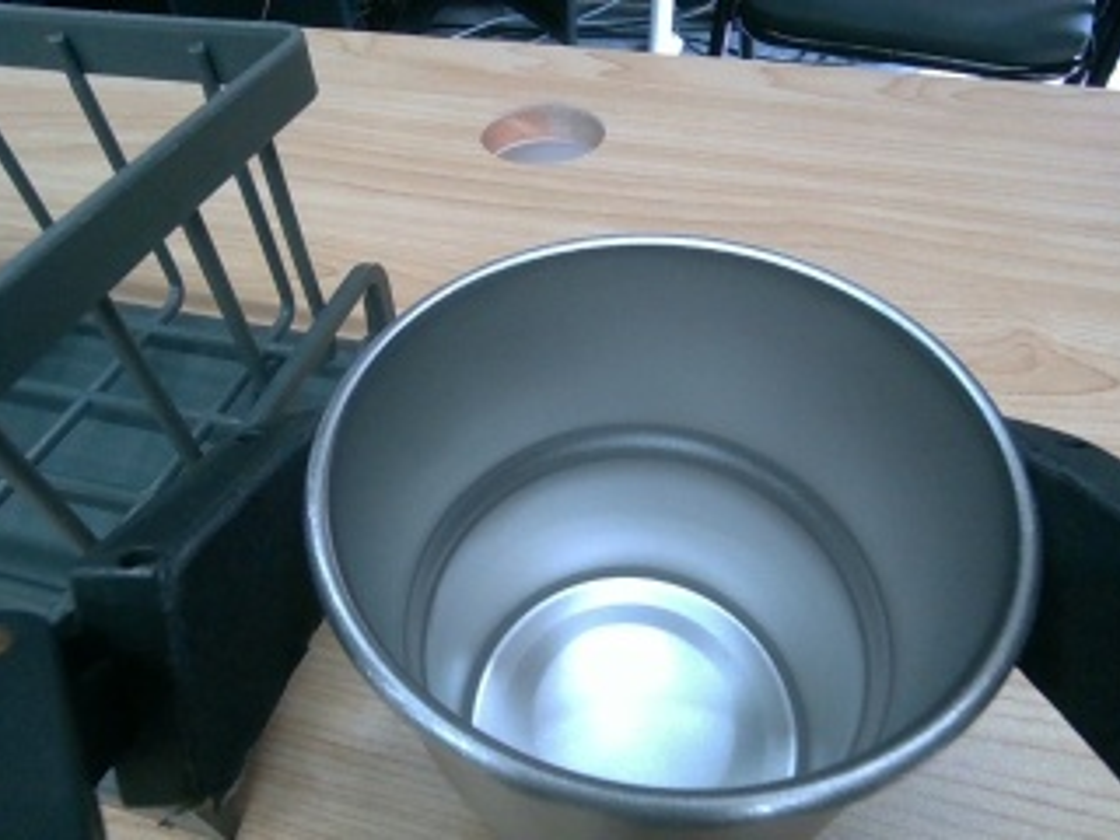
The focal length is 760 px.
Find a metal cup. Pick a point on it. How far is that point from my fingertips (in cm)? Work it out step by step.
Where the fingertips would meet: pixel (626, 463), depth ≈ 11.2 cm
Metal cup: pixel (673, 519), depth ≈ 12.3 cm
Ahead = object depth - fingertip depth = 12.3 - 11.2 = 1.1 cm
Right of the fingertips ≈ 0.9 cm
Down from the fingertips ≈ 1.0 cm
Distance = √(ahead² + right² + down²) = √(1.1² + 0.9² + 1.0²) = 1.7 cm
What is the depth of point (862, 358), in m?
0.095
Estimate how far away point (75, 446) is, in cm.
15.5
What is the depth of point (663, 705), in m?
0.117
